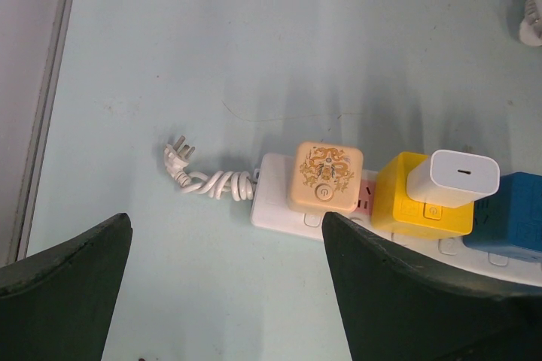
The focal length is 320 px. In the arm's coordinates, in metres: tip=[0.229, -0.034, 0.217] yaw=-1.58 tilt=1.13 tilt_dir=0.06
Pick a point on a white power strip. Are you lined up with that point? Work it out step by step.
White power strip: pixel (272, 216)
Going straight down, the gripper lands at: (257, 243)
Offset right in the picture: about 0.018 m
Offset up in the picture: about 0.025 m
Picture right, in the arm's axes = (cos(yaw), sin(yaw)) = (cos(-1.58), sin(-1.58)) = (-0.009, -1.000)
Picture up, in the arm's axes = (-sin(yaw), cos(yaw)) = (1.000, -0.009)
Move = offset right * picture right + offset up * picture up = 0.018 * (-0.009, -1.000) + 0.025 * (1.000, -0.009) = (0.025, -0.018) m
New position = tip + move = (0.229, -0.034) + (0.025, -0.018) = (0.254, -0.052) m
Distance to move = sqrt(0.025^2 + (-0.018)^2) = 0.031 m
Lined up (within 0.02 m)? 0.031 >= 0.02, so no
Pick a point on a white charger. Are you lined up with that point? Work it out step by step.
White charger: pixel (454, 178)
Going straight down, the gripper lands at: (257, 243)
Offset right in the picture: about 0.141 m
Offset up in the picture: about 0.032 m
Picture right, in the arm's axes = (cos(yaw), sin(yaw)) = (cos(-1.58), sin(-1.58)) = (-0.009, -1.000)
Picture up, in the arm's axes = (-sin(yaw), cos(yaw)) = (1.000, -0.009)
Move = offset right * picture right + offset up * picture up = 0.141 * (-0.009, -1.000) + 0.032 * (1.000, -0.009) = (0.031, -0.141) m
New position = tip + move = (0.229, -0.034) + (0.031, -0.141) = (0.260, -0.175) m
Distance to move = sqrt(0.031^2 + (-0.141)^2) = 0.144 m
Lined up (within 0.02 m)? 0.144 >= 0.02, so no
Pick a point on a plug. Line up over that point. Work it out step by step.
Plug: pixel (510, 235)
Going straight down, the gripper lands at: (257, 243)
Offset right in the picture: about 0.195 m
Offset up in the picture: about -0.002 m
Picture right, in the arm's axes = (cos(yaw), sin(yaw)) = (cos(-1.58), sin(-1.58)) = (-0.009, -1.000)
Picture up, in the arm's axes = (-sin(yaw), cos(yaw)) = (1.000, -0.009)
Move = offset right * picture right + offset up * picture up = 0.195 * (-0.009, -1.000) + (-0.002) * (1.000, -0.009) = (-0.004, -0.195) m
New position = tip + move = (0.229, -0.034) + (-0.004, -0.195) = (0.225, -0.229) m
Distance to move = sqrt((-0.004)^2 + (-0.195)^2) = 0.195 m
Lined up before moving (within 0.02 m)? 0.195 >= 0.02, so no
